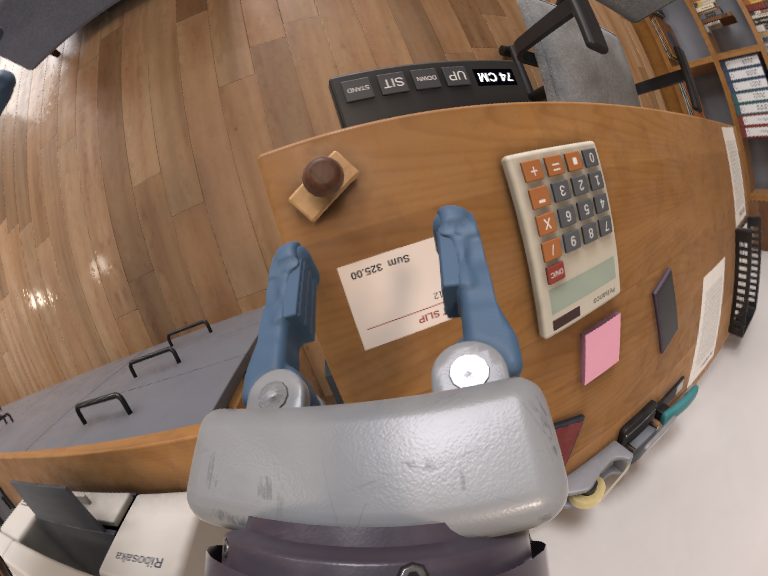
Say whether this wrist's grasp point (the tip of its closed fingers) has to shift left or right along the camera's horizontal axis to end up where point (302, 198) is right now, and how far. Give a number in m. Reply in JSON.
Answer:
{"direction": "left", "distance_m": 0.055}

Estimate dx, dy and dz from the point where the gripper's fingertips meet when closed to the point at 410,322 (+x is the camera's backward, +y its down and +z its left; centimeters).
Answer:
(-14.0, 4.7, -2.8)

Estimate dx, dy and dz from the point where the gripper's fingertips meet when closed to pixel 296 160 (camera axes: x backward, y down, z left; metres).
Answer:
(-0.098, -0.086, 0.066)

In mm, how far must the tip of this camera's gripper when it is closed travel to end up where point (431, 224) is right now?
141

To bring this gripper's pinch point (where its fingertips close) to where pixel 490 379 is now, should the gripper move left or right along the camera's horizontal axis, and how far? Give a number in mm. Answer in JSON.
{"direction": "right", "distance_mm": 28}

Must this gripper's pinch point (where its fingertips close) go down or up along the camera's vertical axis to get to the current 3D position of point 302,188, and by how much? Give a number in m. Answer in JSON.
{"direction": "up", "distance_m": 0.056}

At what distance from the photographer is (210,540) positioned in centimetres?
18.4

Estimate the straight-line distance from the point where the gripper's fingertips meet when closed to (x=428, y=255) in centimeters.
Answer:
13.9

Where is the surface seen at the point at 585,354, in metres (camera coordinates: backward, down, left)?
(-0.305, 0.082, -0.248)

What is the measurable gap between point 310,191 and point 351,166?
5.2cm

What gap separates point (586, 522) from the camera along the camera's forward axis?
0.368 m

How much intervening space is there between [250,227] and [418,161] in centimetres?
81.3

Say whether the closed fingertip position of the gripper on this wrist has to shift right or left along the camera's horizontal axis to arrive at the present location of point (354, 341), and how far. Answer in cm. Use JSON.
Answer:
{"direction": "left", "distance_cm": 2.1}

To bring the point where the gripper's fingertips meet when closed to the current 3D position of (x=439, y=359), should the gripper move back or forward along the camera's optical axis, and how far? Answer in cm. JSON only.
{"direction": "back", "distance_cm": 5.3}

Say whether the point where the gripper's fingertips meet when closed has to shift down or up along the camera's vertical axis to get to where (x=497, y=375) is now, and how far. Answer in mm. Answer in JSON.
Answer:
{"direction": "down", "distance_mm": 37}

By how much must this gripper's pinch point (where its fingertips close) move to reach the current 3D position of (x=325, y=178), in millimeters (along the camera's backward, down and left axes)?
(-44, -47, 30)

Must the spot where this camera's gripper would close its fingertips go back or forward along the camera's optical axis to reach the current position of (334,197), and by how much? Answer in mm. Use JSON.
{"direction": "forward", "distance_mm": 91}

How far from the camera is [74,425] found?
286 millimetres

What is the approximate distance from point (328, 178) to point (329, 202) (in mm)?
47

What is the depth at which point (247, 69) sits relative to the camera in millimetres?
782
